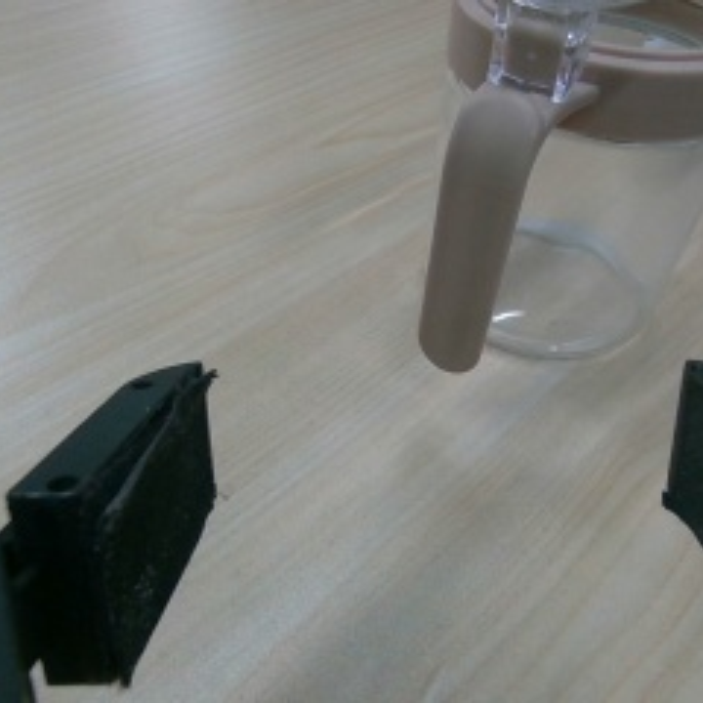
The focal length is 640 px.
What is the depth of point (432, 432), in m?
0.18
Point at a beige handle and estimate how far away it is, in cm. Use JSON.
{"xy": [508, 118], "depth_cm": 12.2}
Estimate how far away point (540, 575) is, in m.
0.15
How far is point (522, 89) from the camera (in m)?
0.12
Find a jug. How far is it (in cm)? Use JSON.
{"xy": [604, 95], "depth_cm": 13.2}
